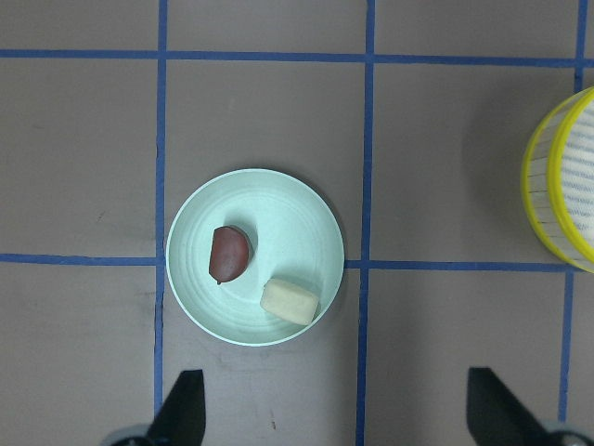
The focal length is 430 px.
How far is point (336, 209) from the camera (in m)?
0.508
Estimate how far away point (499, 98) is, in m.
0.502
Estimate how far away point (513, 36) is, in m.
0.499
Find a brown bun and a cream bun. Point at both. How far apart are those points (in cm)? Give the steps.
Brown bun: pixel (229, 255), depth: about 46.8 cm
Cream bun: pixel (290, 301), depth: about 46.2 cm
Offset across the image: about 8.2 cm
Depth offset = 46.8 - 46.2 = 0.6 cm
Straight-line distance = sqrt(offset across the image^2 + depth offset^2) = sqrt(8.2^2 + 0.6^2) = 8.2 cm
